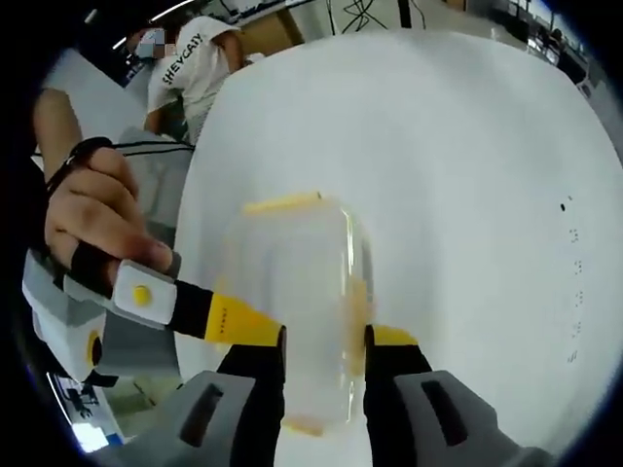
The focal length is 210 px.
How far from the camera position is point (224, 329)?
83 mm

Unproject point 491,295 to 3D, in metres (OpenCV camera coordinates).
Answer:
(0.170, 0.057, 0.145)

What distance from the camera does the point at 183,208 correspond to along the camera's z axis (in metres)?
0.307

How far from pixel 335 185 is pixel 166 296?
192 millimetres

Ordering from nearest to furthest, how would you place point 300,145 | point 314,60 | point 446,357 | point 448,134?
point 446,357 < point 448,134 < point 300,145 < point 314,60

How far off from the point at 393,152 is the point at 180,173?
0.384 meters

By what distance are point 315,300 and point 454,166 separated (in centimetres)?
20.8

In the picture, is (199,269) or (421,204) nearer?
(421,204)

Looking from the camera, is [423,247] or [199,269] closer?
[423,247]

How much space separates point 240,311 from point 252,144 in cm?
26.9

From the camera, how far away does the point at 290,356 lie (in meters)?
0.193

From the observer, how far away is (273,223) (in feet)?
0.771

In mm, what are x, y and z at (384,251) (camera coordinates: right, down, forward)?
(63, 14, 190)

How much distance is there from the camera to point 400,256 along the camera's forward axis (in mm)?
184

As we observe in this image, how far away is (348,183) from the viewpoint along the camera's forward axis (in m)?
0.217

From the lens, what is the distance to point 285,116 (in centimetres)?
27.5

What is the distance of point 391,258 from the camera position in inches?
7.32

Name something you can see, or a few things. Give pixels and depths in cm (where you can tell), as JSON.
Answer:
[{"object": "side latch", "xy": [358, 305]}, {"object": "white table", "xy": [466, 175], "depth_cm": 17.7}]
